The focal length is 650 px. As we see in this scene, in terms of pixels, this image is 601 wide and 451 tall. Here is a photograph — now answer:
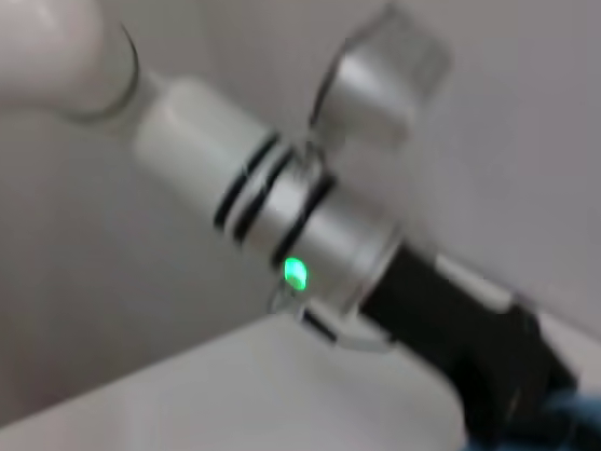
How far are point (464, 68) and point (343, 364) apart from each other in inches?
12.23

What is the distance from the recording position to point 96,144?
4.076ft

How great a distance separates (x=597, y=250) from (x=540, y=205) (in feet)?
0.216

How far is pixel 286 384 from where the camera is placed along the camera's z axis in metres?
0.652

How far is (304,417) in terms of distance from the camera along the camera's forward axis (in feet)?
1.963

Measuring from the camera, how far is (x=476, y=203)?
2.240 ft

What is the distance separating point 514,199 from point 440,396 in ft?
0.661

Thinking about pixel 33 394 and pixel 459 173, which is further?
pixel 33 394

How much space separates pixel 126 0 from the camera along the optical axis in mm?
1087

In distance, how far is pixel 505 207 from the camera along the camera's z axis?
643 mm

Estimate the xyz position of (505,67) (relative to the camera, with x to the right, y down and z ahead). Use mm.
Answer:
(177, -136, 562)

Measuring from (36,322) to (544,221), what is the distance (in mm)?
1147

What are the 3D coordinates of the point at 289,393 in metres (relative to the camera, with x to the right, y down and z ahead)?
(-0.010, 0.164, 0.637)

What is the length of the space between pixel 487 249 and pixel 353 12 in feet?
0.985

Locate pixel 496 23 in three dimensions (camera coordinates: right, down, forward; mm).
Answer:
(164, -169, 547)

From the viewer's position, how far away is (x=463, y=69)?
61.0cm

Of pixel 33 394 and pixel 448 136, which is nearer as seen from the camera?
pixel 448 136

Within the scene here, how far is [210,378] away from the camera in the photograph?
698 millimetres

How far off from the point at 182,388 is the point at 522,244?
0.380 meters

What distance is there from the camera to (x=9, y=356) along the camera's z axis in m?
1.447
